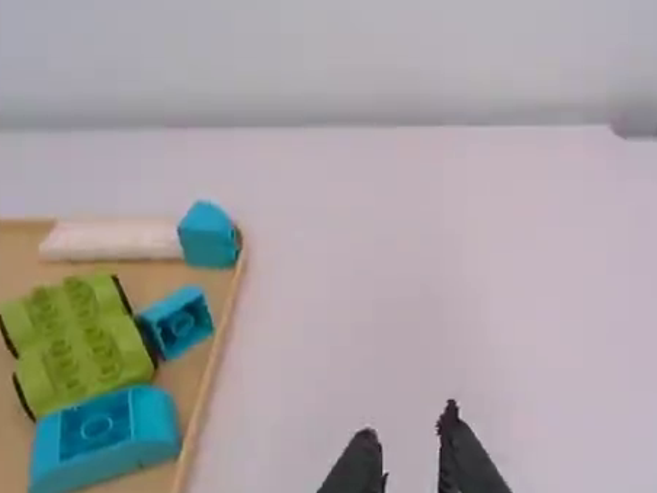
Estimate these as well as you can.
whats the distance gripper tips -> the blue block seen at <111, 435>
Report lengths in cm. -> approx 21 cm
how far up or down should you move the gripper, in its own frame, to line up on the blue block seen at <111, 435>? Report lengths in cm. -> 11 cm down
